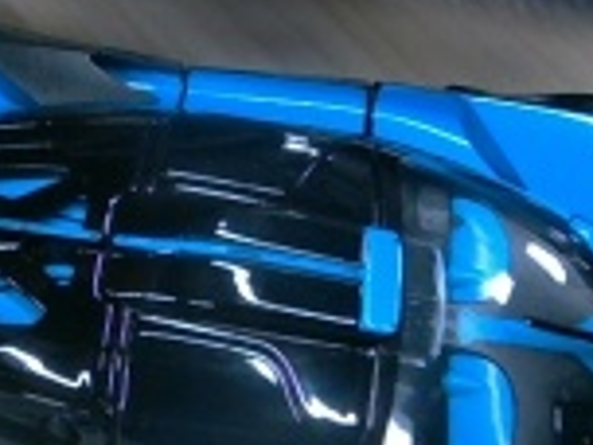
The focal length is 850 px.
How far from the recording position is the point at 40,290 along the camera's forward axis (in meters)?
0.089

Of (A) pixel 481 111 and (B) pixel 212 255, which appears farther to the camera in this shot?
(A) pixel 481 111

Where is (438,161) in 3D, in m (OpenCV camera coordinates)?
(0.017, -0.008, 0.111)

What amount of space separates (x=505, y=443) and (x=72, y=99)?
6.4 centimetres

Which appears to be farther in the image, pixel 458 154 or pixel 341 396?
pixel 458 154

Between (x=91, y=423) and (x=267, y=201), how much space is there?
3.0 centimetres

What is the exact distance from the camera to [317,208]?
9.5cm

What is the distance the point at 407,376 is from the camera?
0.306ft

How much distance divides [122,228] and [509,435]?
47 mm

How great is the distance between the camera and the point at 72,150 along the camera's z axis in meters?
0.097

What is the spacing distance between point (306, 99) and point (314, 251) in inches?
1.11

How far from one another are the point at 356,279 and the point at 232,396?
1.8 cm

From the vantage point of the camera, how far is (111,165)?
9.5 centimetres

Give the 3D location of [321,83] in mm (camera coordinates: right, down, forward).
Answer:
(3, -19, 114)

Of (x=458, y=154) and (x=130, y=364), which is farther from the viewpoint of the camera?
(x=458, y=154)

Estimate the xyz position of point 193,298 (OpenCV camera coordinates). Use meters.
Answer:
(-0.011, 0.008, 0.089)

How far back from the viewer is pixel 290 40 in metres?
0.144

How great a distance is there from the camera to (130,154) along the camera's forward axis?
0.096 metres

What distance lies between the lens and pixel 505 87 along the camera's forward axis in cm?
14.5

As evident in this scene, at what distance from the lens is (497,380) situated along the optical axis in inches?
3.94

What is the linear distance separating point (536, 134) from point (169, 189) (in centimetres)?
4.8
